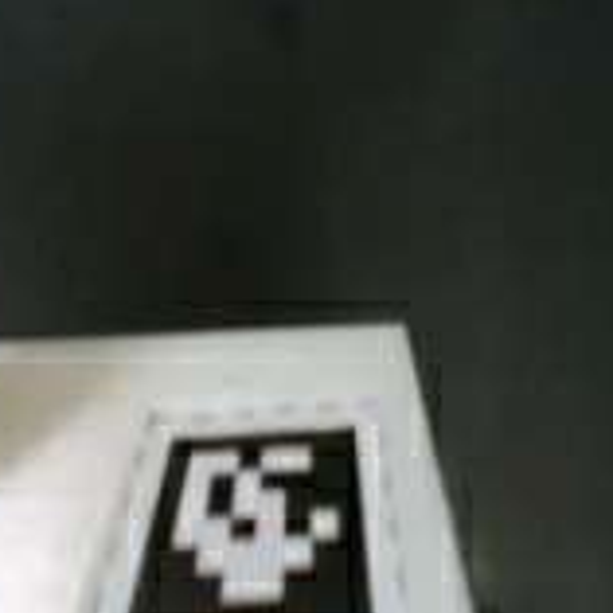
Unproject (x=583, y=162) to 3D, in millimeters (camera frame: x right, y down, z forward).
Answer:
(60, -18, 133)

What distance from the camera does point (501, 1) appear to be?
128 millimetres

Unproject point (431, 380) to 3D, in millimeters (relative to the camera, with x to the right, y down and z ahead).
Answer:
(29, 10, 142)

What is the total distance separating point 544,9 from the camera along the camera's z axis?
128 millimetres

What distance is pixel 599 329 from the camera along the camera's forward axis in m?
0.140

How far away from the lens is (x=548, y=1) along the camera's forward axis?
12.8 cm

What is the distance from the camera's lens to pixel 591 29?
0.421 feet

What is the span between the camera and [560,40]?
0.129 m

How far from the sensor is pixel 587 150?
0.436ft

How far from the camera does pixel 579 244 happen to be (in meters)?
0.137

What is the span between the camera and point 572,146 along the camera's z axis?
13.3 cm
